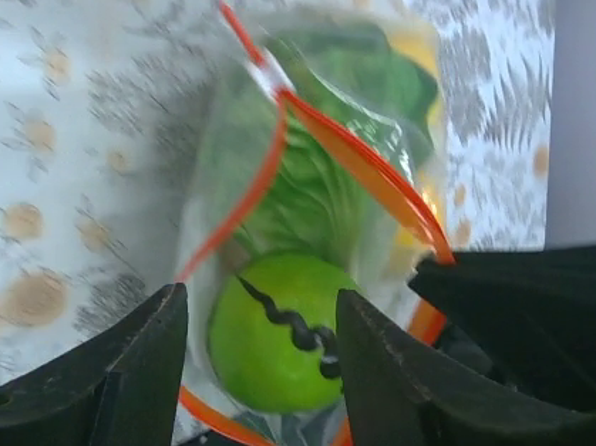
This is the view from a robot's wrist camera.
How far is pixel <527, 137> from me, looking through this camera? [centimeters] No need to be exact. about 62 cm
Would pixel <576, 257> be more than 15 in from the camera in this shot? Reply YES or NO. NO
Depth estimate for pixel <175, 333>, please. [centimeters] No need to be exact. about 13 cm
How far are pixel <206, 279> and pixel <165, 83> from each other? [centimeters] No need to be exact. about 11 cm
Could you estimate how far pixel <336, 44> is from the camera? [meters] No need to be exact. about 0.29 m
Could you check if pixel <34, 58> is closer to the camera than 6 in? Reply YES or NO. NO
